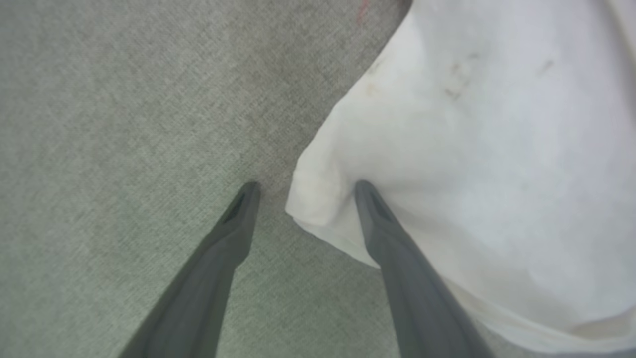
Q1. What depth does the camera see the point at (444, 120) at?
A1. ~4.0 inches

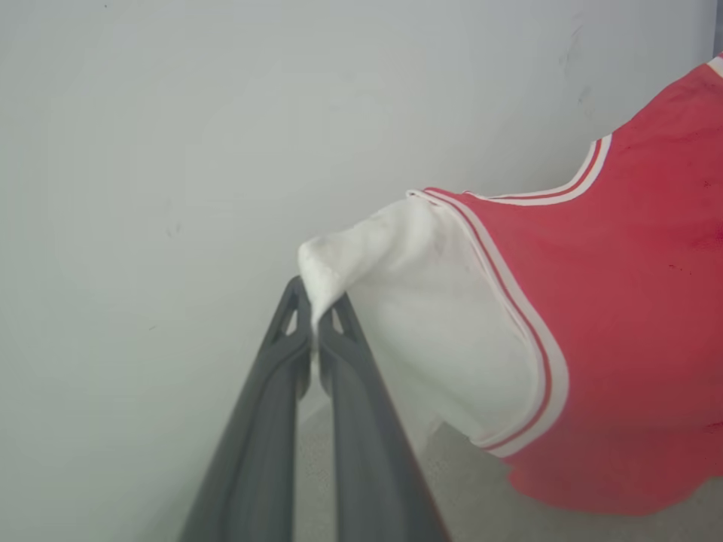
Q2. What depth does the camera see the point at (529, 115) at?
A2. ~23.3 inches

